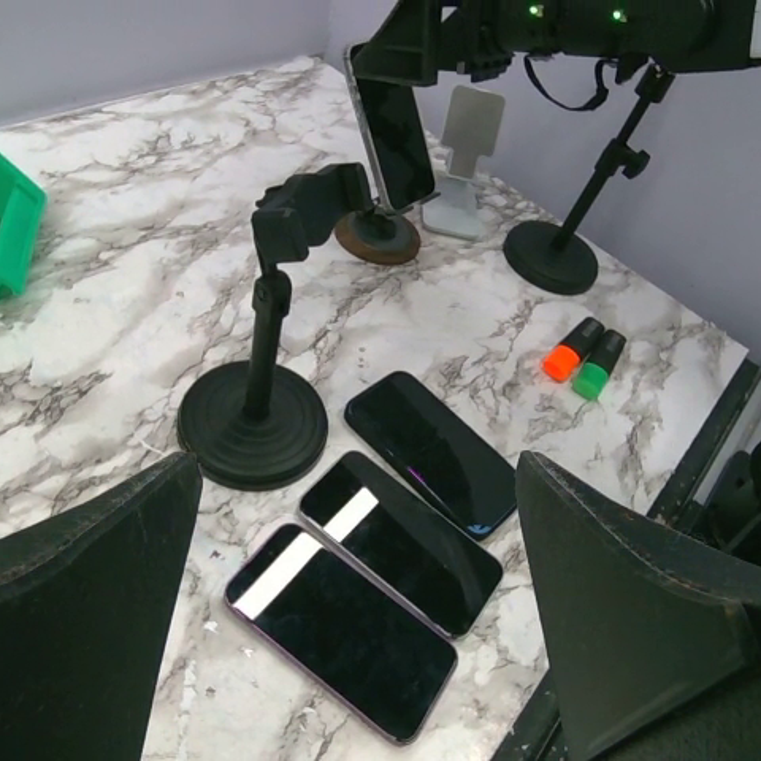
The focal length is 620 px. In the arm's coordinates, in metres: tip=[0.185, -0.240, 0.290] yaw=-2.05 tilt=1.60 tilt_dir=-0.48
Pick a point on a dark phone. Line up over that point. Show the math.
Dark phone: at (460, 474)
Going straight down, the gripper lands at: (259, 737)
Error right in the image ≈ 0.130 m
Error up in the image ≈ 0.186 m
Image right, in the arm's axes = (cos(yaw), sin(yaw)) = (cos(-2.05), sin(-2.05)) = (-0.461, -0.887)
Image up, in the arm's axes = (-sin(yaw), cos(yaw)) = (0.887, -0.461)
Move = error right × image right + error up × image up = 0.130 × (-0.461, -0.887) + 0.186 × (0.887, -0.461) = (0.105, -0.201) m
Goal = tip + move = (0.185, -0.240) + (0.105, -0.201) = (0.290, -0.441) m
Distance to move = √(0.105² + (-0.201)²) = 0.227 m
Lined up before moving (within 0.02 m)? 0.227 ≥ 0.02, so no
